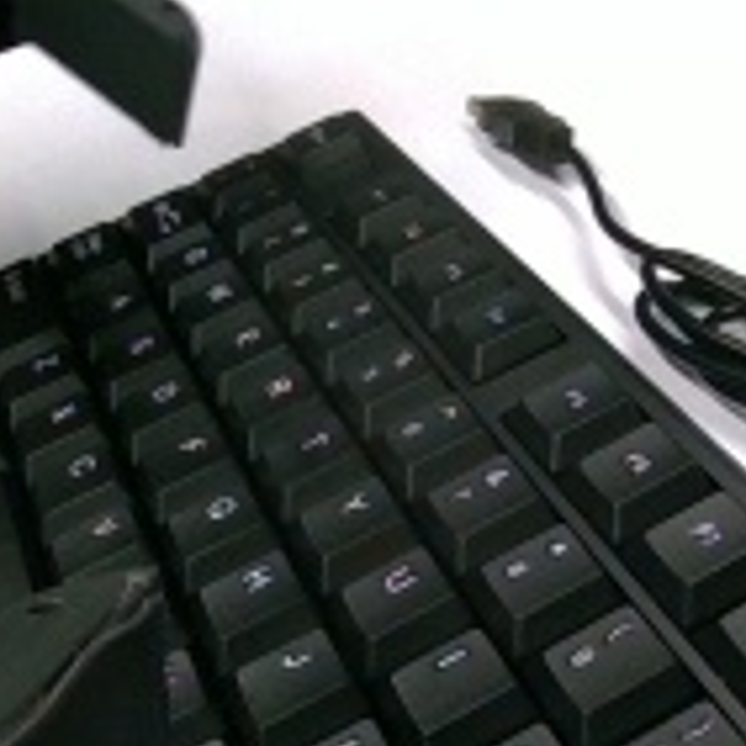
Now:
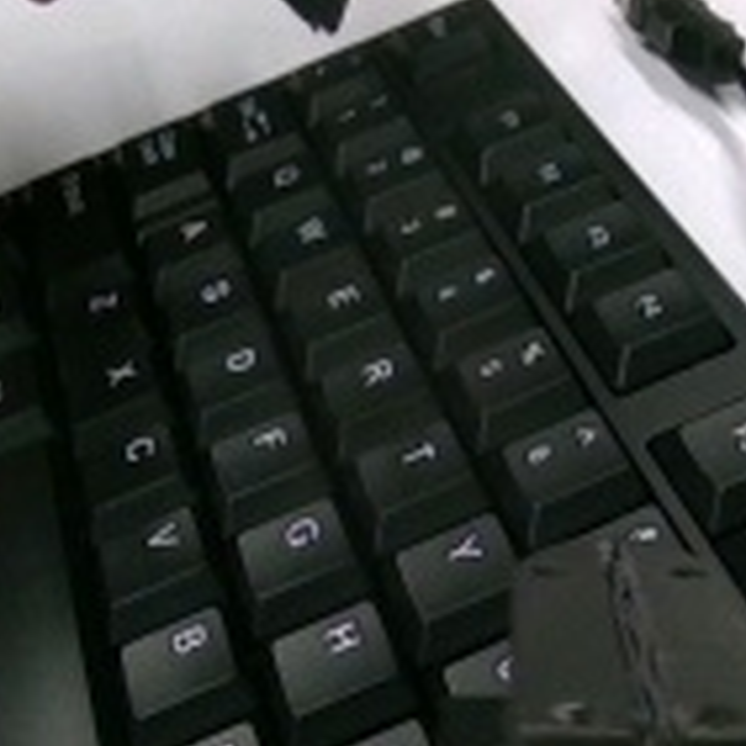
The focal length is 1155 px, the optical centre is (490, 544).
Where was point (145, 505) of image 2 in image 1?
[87, 506]
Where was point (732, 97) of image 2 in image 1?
[566, 174]
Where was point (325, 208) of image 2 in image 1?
[230, 275]
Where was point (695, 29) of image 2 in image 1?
[532, 122]
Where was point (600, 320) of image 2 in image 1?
[458, 331]
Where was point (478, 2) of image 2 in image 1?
[352, 116]
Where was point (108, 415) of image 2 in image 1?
[53, 445]
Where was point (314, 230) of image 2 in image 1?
[222, 291]
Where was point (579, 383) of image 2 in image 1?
[442, 377]
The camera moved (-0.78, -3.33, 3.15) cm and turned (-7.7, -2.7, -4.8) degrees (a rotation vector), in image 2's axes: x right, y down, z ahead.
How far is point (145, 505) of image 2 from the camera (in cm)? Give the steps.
In image 1: (87, 506)
Lens distortion: small
Corrected for the turn = (87, 506) rotated by (7.7, 2.7, 4.8) degrees = (153, 319)
Shift in y = 319 - 505 = -186 px
Pixels from centre = 319 - 544 = -225 px
Depth = (focal length * move down - pixels from centre * move ahead) / shift = (1155 * (-3.33) - (-225) * 3.15) / (-186) = (-3846.15 - (-708.75)) / (-186) = -3137.4 / (-186) = 16.9 cm
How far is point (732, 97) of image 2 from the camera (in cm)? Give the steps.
In image 1: (566, 174)
Lens distortion: small
Corrected for the turn = (566, 174) rotated by (7.7, 2.7, 4.8) degrees = (666, 2)
Shift in y = 2 - 97 = -95 px
Pixels from centre = 2 - 544 = -542 px
Depth = (focal length * move down - pixels from centre * move ahead) / shift = (1155 * (-3.33) - (-542) * 3.15) / (-95) = (-3846.15 - (-1707.3)) / (-95) = -2138.85 / (-95) = 22.5 cm
